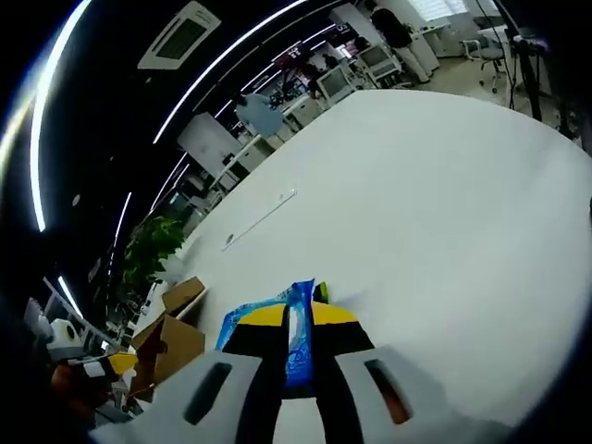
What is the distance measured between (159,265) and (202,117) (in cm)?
564.3

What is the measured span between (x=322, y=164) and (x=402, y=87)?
3.002m

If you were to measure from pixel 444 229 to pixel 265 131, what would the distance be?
274.7 centimetres

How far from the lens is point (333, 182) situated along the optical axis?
0.375 m

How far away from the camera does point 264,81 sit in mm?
4790

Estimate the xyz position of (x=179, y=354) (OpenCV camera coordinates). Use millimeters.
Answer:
(-202, 235, 229)

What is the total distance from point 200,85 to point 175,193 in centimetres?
342.7

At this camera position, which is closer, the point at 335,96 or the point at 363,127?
the point at 363,127

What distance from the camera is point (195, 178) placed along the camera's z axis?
548.9 cm

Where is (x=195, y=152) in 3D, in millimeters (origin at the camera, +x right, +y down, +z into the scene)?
(-3053, -2001, 5080)

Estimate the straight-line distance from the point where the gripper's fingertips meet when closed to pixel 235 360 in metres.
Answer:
0.081

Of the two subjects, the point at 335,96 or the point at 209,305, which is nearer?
the point at 209,305

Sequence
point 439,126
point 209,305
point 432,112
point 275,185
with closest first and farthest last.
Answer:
1. point 439,126
2. point 432,112
3. point 209,305
4. point 275,185

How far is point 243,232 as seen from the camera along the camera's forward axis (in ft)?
1.723

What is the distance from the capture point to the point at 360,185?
309 millimetres

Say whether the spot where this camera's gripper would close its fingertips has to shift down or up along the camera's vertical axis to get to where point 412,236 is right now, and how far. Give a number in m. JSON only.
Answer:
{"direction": "up", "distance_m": 0.036}

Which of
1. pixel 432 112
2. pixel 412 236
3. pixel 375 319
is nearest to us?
pixel 375 319

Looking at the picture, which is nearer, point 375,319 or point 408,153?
point 375,319

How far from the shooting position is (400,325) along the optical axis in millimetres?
135

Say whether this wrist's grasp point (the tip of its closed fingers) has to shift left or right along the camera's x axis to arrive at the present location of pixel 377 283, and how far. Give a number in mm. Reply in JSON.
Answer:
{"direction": "right", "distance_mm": 72}

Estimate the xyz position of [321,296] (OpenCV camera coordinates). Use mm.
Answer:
(28, 88, 208)

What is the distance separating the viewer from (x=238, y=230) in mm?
570

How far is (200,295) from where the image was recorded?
1.521 ft

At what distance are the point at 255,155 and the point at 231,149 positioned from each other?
8.846 feet

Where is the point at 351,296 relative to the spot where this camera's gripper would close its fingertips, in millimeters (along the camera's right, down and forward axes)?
(47, 29, 65)

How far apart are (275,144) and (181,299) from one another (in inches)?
107.89

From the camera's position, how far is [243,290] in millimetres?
338
